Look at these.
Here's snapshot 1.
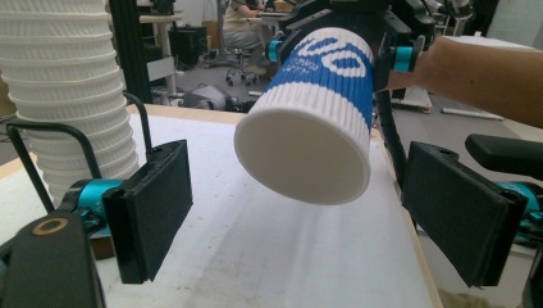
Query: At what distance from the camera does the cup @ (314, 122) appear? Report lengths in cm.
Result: 11.3 cm
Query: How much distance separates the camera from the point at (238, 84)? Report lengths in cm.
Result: 330.4 cm
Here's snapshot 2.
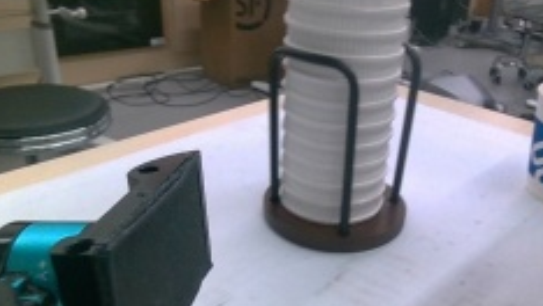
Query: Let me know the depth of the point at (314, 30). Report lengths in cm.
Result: 30.0 cm
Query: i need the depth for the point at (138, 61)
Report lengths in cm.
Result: 285.6 cm
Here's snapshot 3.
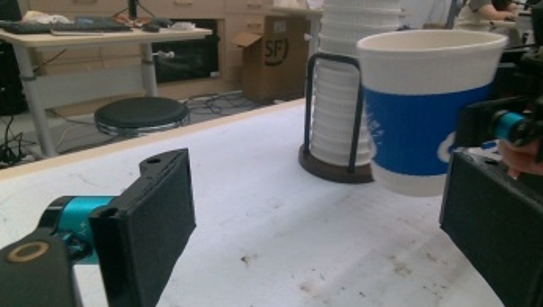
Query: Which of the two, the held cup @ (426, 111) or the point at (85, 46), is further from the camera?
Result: The point at (85, 46)
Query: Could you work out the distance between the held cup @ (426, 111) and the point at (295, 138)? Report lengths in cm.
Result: 29.3 cm
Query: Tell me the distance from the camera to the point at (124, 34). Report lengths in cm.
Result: 140.4 cm
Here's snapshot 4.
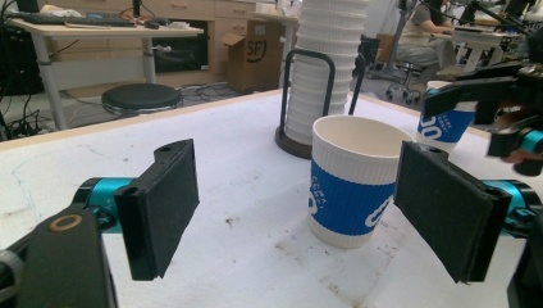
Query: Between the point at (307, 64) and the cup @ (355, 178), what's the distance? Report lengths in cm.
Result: 18.6 cm
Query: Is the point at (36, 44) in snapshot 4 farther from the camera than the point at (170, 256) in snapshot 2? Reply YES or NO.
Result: YES
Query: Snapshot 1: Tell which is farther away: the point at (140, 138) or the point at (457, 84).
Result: The point at (140, 138)
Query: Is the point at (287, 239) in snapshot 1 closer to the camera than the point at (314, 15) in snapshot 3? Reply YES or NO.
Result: YES
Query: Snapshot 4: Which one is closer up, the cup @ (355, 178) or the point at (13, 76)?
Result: The cup @ (355, 178)
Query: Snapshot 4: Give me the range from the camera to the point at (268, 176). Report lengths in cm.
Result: 31.4 cm
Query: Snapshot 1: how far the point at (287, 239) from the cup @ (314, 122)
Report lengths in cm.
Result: 19.7 cm
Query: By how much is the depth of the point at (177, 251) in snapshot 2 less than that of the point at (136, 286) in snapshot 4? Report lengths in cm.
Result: 9.1 cm
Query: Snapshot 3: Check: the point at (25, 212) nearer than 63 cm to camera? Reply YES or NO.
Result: YES
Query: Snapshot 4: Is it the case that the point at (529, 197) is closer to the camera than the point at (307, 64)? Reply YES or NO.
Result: YES
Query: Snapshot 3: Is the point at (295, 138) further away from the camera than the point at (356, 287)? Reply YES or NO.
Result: YES
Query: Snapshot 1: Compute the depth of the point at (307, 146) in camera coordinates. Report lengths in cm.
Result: 12.2 cm
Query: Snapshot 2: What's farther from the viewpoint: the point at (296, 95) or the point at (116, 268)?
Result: The point at (296, 95)
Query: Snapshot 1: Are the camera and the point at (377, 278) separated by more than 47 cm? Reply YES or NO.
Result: NO
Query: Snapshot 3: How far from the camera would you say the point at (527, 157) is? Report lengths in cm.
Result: 24.3 cm
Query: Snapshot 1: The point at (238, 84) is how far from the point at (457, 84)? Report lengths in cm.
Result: 314.2 cm
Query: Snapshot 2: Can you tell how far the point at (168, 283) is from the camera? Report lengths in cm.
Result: 8.6 cm
